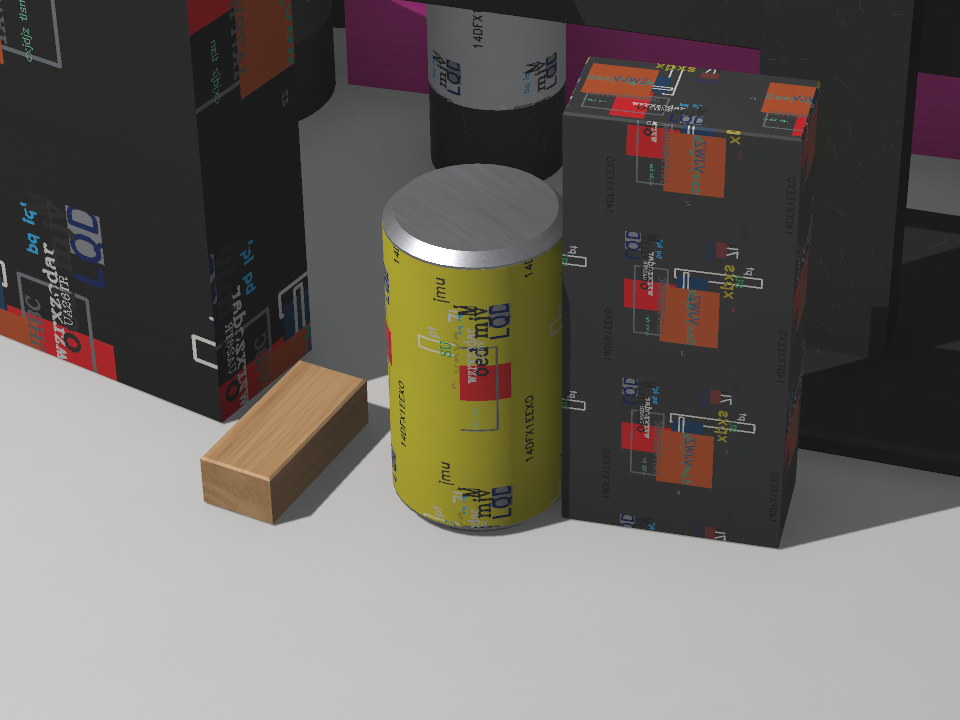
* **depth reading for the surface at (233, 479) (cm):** 102
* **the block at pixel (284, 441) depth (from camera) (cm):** 103
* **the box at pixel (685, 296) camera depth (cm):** 96
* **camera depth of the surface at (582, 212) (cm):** 95
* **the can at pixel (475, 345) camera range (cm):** 97
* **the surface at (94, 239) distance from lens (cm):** 107
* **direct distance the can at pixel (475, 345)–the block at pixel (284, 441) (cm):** 10
